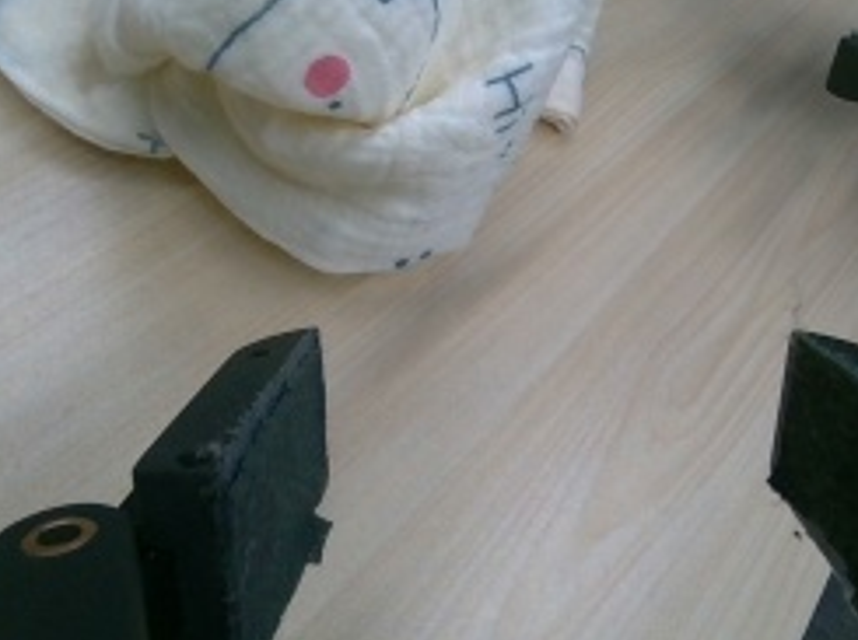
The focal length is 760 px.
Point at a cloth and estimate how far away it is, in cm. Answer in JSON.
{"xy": [320, 54], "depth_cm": 12.7}
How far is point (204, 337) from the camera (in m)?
0.170
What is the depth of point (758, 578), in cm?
21.6
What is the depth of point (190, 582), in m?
0.070
